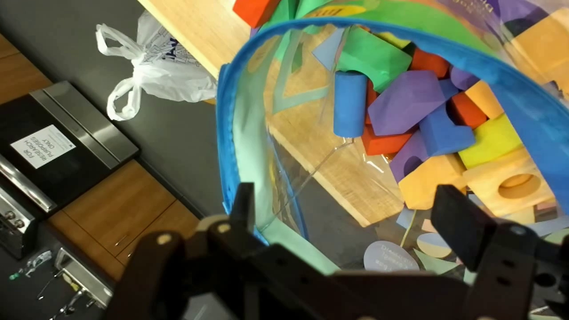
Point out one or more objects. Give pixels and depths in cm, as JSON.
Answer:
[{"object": "purple block", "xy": [407, 102], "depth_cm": 31.8}]

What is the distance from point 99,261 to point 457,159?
7.827 feet

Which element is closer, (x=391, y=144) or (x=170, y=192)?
(x=391, y=144)

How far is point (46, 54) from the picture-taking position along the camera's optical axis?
2.49 metres

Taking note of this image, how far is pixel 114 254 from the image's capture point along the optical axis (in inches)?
87.79

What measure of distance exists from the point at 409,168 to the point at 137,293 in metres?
0.39

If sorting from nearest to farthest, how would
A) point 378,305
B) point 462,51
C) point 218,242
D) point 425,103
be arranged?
point 378,305 < point 218,242 < point 462,51 < point 425,103

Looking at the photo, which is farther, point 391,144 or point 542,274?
point 391,144

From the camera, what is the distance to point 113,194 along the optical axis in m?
2.40

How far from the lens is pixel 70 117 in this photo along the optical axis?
2.35m

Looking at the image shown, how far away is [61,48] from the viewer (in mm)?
2373

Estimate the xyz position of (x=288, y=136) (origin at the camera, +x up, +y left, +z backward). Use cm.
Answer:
(4.1, -0.5, -56.6)

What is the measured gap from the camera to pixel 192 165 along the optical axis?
2.46 m

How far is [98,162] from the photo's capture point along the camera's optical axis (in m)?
2.33

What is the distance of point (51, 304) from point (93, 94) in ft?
5.04

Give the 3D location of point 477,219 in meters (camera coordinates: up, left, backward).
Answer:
(-0.023, -0.074, -0.125)

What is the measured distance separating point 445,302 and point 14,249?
9.364ft

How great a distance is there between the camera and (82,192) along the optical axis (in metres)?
2.18
